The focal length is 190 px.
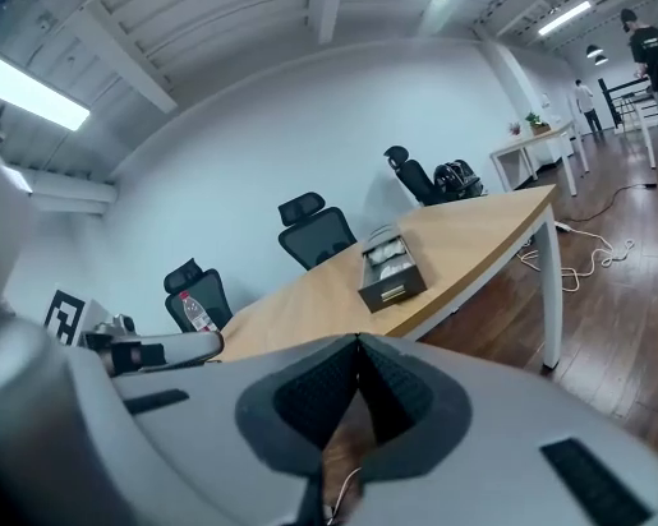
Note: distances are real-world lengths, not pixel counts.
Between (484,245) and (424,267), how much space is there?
0.431ft

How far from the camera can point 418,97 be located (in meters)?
1.613

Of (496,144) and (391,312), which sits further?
(496,144)

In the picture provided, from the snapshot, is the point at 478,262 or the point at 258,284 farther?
the point at 258,284

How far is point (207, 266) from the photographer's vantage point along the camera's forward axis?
174.4 cm

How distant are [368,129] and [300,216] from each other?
4.011 ft

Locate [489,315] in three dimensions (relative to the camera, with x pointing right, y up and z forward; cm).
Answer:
(96.2, -35.2, 92.8)

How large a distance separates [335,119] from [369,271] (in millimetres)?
1851

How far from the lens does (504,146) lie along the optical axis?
168.3 cm

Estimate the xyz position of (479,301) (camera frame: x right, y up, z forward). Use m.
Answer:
(1.011, -0.292, 1.076)

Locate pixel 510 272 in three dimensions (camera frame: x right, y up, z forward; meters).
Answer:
(1.331, -0.107, 1.069)

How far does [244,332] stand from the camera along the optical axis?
0.652m

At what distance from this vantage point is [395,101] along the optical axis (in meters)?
1.613

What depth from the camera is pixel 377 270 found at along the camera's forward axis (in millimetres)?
486

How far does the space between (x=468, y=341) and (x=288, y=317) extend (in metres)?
0.999

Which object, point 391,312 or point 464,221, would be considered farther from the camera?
point 464,221

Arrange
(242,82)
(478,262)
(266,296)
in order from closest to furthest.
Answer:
(478,262)
(266,296)
(242,82)

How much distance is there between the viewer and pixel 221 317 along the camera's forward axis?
1336mm

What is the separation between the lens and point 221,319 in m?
1.333

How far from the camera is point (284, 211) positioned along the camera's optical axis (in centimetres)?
127.9

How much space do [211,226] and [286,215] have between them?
923 mm

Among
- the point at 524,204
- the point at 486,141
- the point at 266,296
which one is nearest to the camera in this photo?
the point at 524,204

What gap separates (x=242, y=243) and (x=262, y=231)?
0.221 metres
